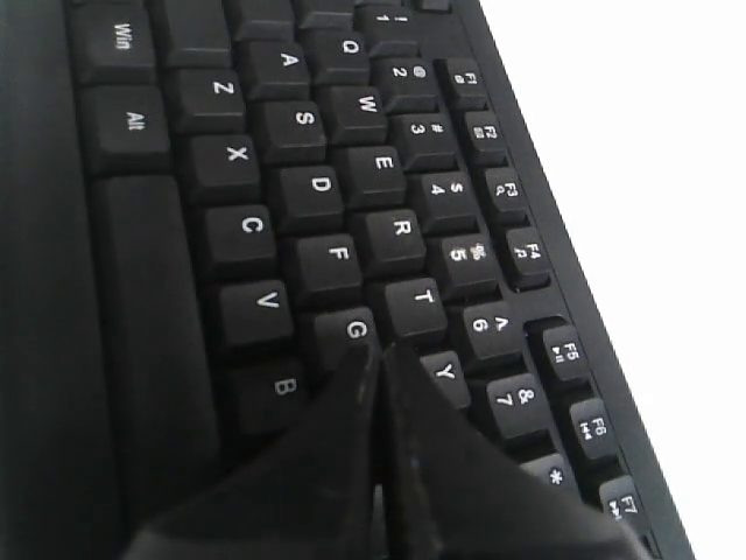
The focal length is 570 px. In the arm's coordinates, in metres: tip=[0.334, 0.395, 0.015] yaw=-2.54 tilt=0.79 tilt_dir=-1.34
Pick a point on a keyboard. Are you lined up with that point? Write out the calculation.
Keyboard: pixel (252, 189)
Where the gripper would land if lowered straight down: (371, 419)
Gap right in the picture ≈ -0.030 m
Gap up in the picture ≈ 0.051 m
Picture right, in the arm's axes = (cos(yaw), sin(yaw)) = (cos(-2.54), sin(-2.54)) = (-0.824, -0.566)
Picture up, in the arm's axes = (-sin(yaw), cos(yaw)) = (0.566, -0.824)
Move = gap right * picture right + gap up * picture up = -0.030 * (-0.824, -0.566) + 0.051 * (0.566, -0.824) = (0.054, -0.025) m
New position = tip + move = (0.334, 0.395) + (0.054, -0.025) = (0.388, 0.370) m
Distance to move = sqrt(0.054^2 + (-0.025)^2) = 0.060 m
Lined up (within 0.02 m)? 0.060 >= 0.02, so no
